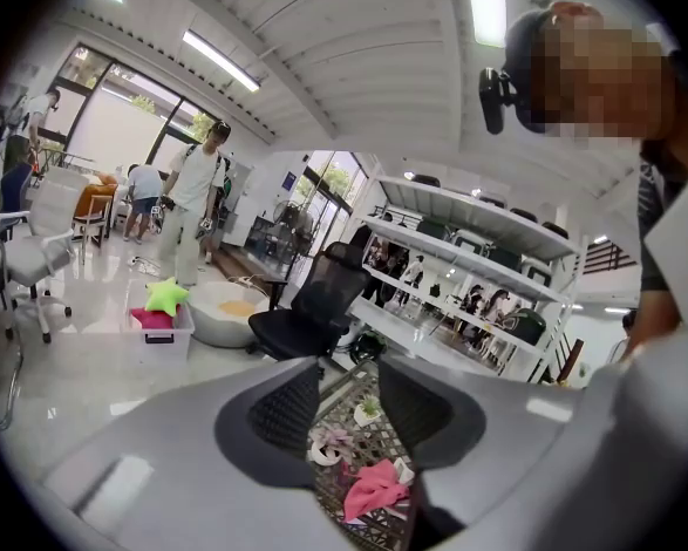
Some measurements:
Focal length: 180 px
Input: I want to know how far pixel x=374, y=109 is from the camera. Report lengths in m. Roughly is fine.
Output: Approximately 1.68 meters
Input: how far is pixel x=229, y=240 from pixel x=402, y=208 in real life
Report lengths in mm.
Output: Approximately 3290 millimeters
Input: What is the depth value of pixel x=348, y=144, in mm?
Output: Approximately 2368 millimeters
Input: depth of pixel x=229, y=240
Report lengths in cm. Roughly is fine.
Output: Approximately 321 centimeters
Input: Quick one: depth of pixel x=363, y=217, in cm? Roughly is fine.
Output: Approximately 153 centimeters
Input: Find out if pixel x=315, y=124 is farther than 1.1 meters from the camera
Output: Yes
